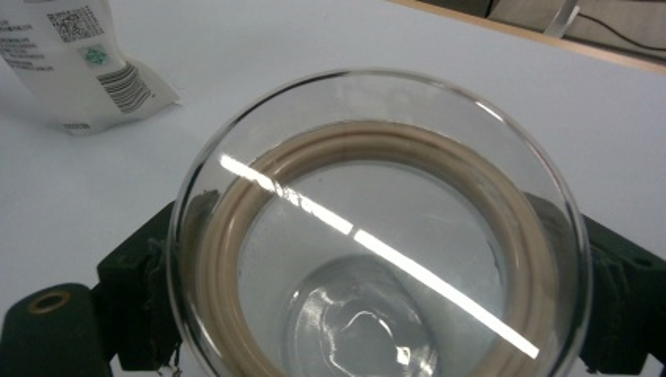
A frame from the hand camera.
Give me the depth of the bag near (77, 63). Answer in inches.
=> around 7.7 in
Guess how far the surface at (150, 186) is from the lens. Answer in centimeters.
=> around 20.9 cm
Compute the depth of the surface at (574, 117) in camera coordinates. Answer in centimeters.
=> around 22.0 cm
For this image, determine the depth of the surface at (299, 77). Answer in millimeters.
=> around 262 mm
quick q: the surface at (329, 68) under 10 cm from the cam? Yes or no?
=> no
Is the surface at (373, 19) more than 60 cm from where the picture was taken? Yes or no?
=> no
